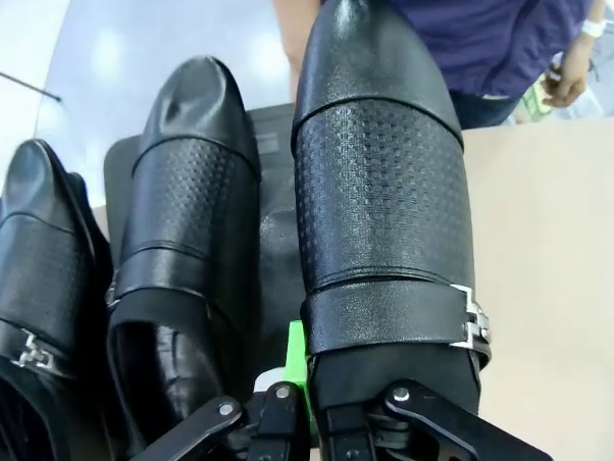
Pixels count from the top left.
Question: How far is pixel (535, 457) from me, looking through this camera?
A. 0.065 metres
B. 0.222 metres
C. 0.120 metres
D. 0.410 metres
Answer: A.

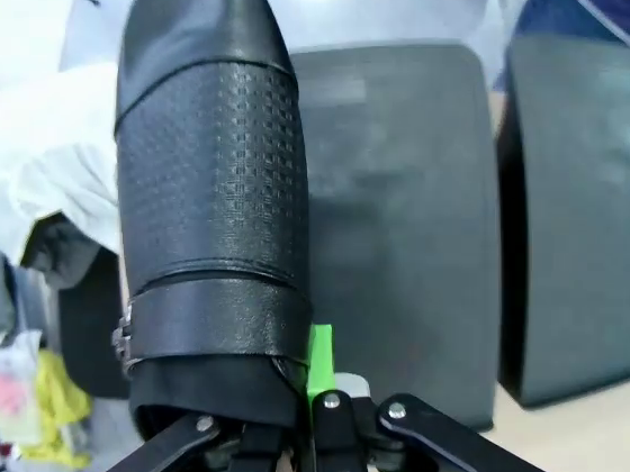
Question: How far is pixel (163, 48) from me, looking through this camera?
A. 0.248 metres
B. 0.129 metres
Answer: B.

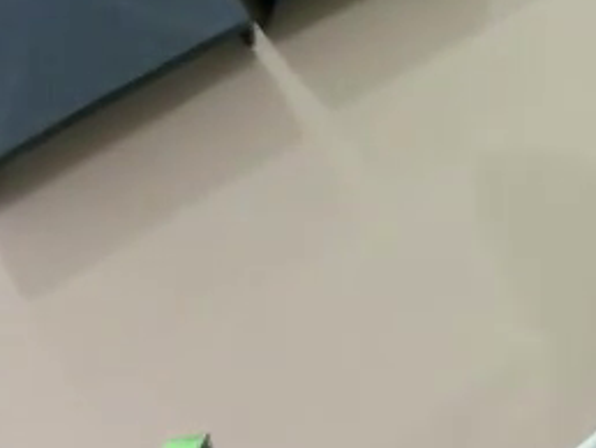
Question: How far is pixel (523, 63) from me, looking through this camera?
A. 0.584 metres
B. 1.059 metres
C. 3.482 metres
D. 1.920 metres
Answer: A.

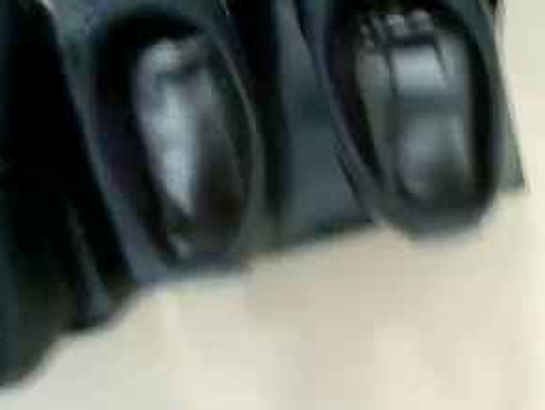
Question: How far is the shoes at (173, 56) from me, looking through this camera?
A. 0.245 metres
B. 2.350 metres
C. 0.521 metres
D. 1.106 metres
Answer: A.

